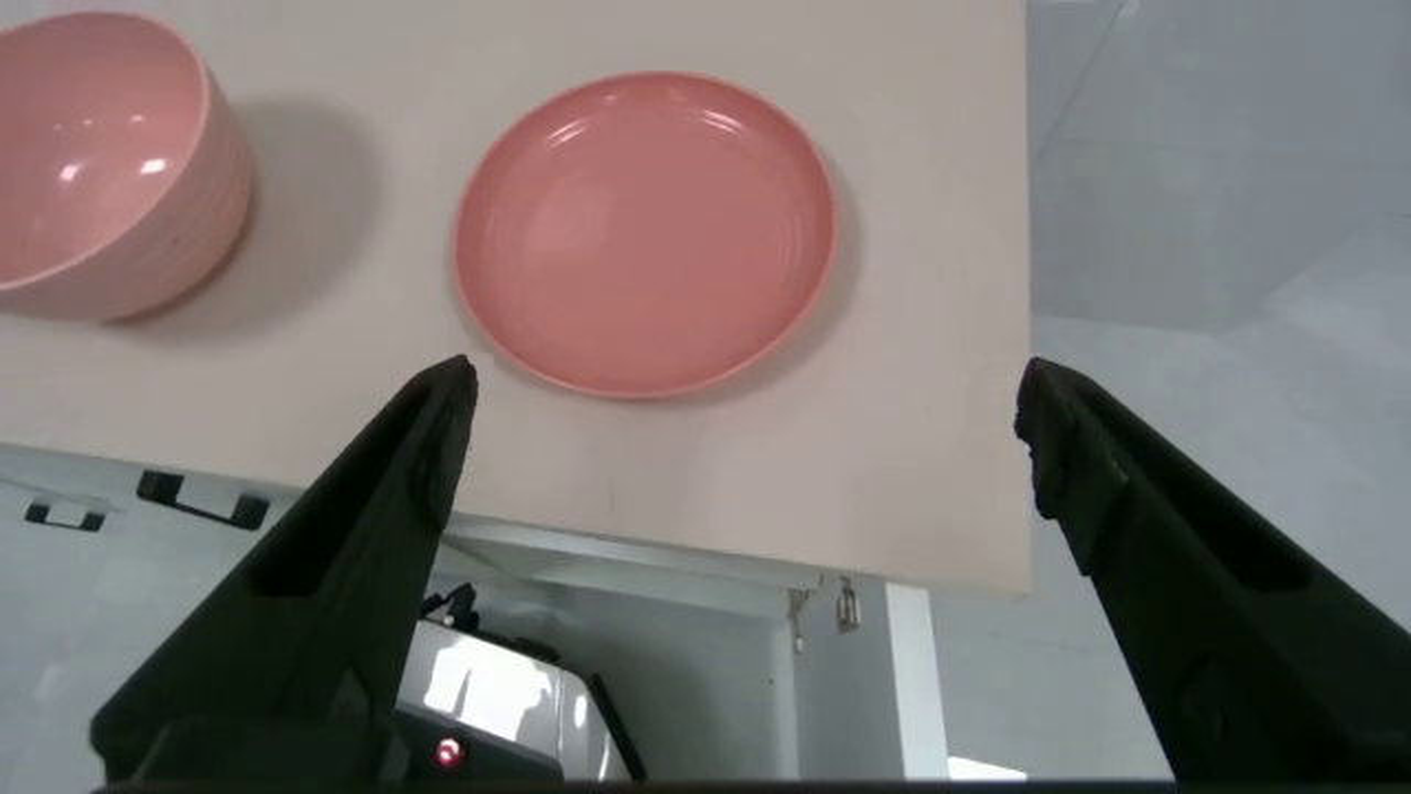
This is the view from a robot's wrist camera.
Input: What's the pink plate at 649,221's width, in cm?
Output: 17.0 cm
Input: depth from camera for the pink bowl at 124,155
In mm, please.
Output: 356 mm
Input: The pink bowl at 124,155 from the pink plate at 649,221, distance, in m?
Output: 0.263 m
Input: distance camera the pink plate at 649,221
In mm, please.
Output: 347 mm
